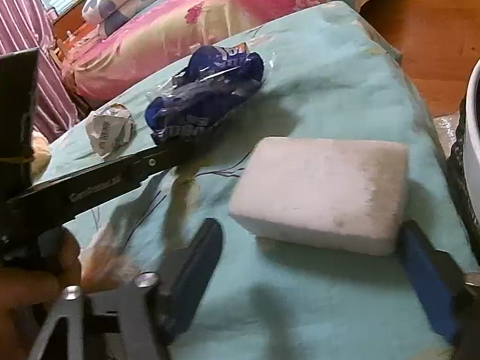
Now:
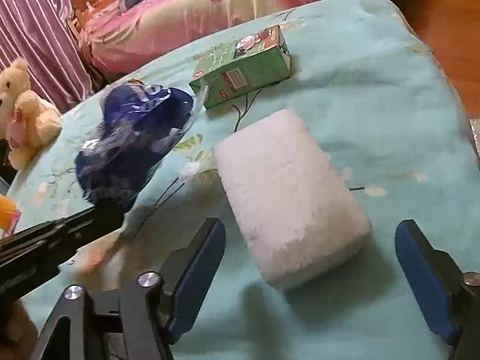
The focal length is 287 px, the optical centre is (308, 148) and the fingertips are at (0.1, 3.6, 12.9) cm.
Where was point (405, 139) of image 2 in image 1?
[362, 136]
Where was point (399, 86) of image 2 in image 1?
[356, 88]
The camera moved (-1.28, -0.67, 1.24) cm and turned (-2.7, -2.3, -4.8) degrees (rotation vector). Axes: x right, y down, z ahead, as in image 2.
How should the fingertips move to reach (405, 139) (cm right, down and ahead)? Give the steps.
Same point in image 1: (362, 136)
Lens distortion: too large to triangulate
Depth by eye ≈ 14.0 cm
Right of the camera ≈ 4.9 cm
Down from the camera ≈ -0.5 cm
From the fingertips = (right, down, depth) − fingertips = (4.9, -0.5, 14.0) − (0.1, 3.6, 12.9) = (4.8, -4.1, 1.1) cm
Between the fingers? no
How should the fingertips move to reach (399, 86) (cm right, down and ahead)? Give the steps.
Same point in image 1: (356, 88)
Lens distortion: too large to triangulate
Depth by eye ≈ 16.5 cm
Right of the camera ≈ 5.5 cm
Down from the camera ≈ -3.8 cm
From the fingertips = (right, down, depth) − fingertips = (5.5, -3.8, 16.5) − (0.1, 3.6, 12.9) = (5.4, -7.4, 3.6) cm
Between the fingers? no
